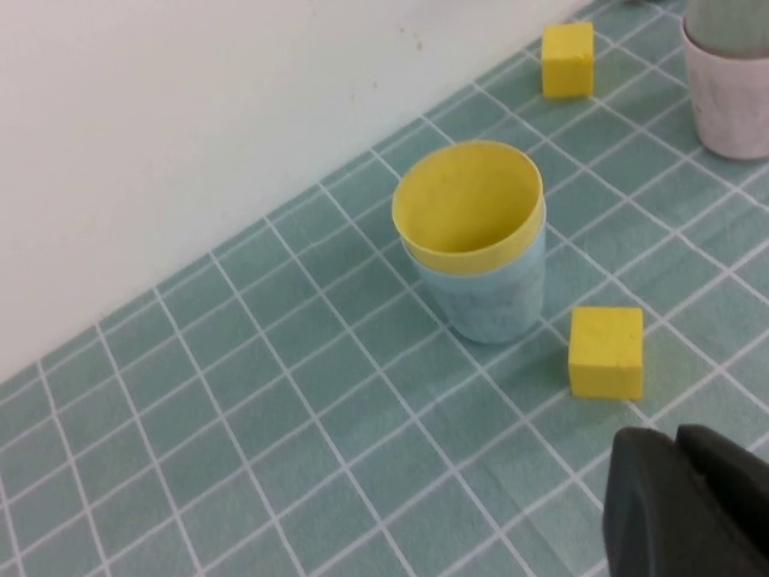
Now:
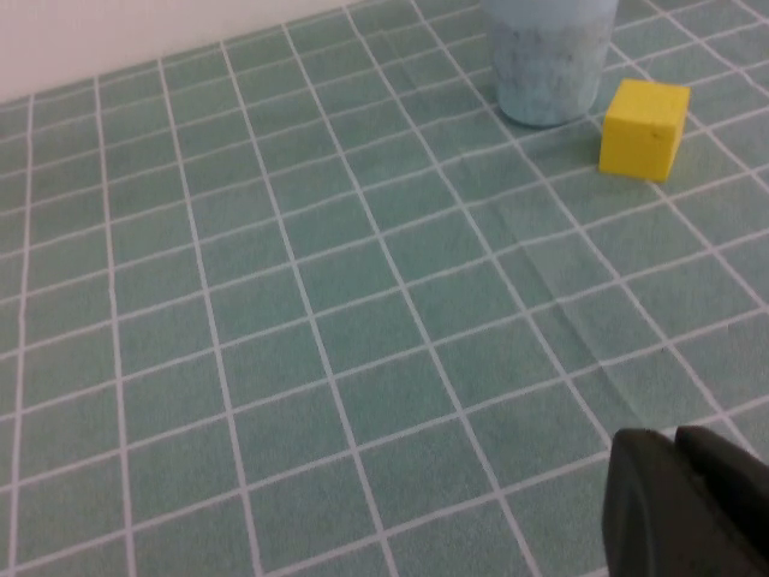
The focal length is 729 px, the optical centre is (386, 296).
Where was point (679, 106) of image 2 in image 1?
[636, 333]
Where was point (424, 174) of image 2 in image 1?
[405, 431]
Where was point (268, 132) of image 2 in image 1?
[235, 403]
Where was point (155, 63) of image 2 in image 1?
[95, 331]
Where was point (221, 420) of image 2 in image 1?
out of view
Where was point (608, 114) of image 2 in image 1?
[571, 359]
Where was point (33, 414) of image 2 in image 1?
out of view
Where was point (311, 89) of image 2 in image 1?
[263, 336]
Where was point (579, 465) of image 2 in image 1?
out of view
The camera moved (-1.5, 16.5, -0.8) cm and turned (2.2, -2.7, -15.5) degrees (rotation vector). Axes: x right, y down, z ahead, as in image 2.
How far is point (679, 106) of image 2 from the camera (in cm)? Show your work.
Same point in image 1: (636, 333)
Lens distortion: small
With the camera's turn undone = (636, 333) rotated by (-2.2, 2.7, 15.5) degrees = (653, 433)
Disparity in y = 433 - 106 = 327 px
Pixels from centre = 433 - 296 = 137 px
Depth = (focal length * move down - pixels from centre * move ahead) / disparity = (729 * 16.5 - 137 * (-0.8)) / 327 = (12028.5 - (-109.6)) / 327 = 12138.1 / 327 = 37.1 cm
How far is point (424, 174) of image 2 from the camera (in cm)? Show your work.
Same point in image 1: (405, 431)
Lens distortion: small
With the camera's turn undone = (405, 431) rotated by (-2.2, 2.7, 15.5) degrees = (398, 465)
Disparity in y = 465 - 174 = 291 px
Pixels from centre = 465 - 296 = 169 px
Depth = (focal length * move down - pixels from centre * move ahead) / disparity = (729 * 16.5 - 169 * (-0.8)) / 291 = (12028.5 - (-135.2)) / 291 = 12163.7 / 291 = 41.8 cm
